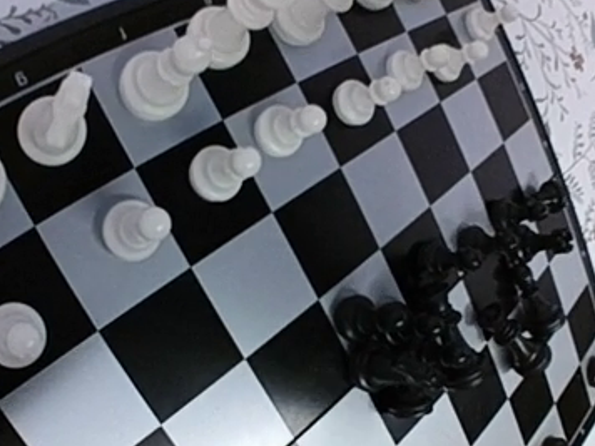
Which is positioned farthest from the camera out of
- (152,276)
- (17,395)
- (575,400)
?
(575,400)

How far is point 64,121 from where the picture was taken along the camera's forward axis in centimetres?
11.3

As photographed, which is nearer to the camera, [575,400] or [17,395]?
[17,395]

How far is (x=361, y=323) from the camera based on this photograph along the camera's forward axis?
6.94 inches

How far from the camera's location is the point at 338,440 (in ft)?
0.58

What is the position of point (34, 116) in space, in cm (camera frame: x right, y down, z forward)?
(-6.4, -2.7, 12.8)

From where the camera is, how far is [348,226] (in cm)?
18.8

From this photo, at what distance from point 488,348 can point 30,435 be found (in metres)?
0.18

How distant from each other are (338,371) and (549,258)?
5.47 inches

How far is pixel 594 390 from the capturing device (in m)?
0.28

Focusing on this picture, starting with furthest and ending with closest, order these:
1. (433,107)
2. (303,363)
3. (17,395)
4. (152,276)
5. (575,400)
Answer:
(575,400)
(433,107)
(303,363)
(152,276)
(17,395)

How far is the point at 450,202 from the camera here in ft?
0.72

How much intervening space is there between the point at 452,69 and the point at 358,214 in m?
0.08

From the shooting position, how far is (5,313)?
12.2 cm

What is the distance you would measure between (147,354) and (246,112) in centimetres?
7.7

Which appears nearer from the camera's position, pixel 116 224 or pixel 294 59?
pixel 116 224

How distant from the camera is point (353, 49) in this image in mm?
198

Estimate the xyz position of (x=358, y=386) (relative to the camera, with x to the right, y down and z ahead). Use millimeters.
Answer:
(20, 54, 182)

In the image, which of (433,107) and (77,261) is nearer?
(77,261)

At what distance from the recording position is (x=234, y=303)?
0.532ft

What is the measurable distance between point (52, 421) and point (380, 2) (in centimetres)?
17.8

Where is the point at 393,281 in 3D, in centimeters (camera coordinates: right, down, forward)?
(3.4, 2.0, 19.8)

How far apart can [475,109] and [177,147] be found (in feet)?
0.46
